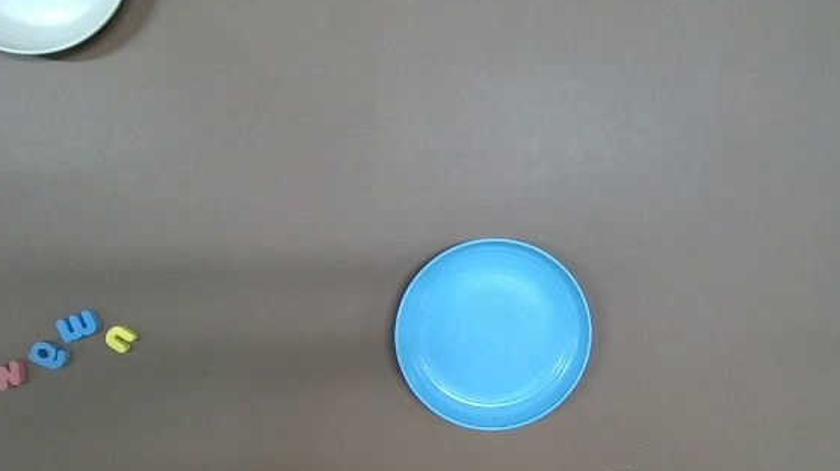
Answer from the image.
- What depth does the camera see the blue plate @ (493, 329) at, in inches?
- Approx. 23.7 inches.
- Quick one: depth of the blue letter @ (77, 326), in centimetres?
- Approx. 58.2 centimetres.
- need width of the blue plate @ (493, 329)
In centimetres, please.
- Approx. 19.5 centimetres.
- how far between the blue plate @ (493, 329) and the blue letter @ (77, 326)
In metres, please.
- Approx. 0.418 metres.
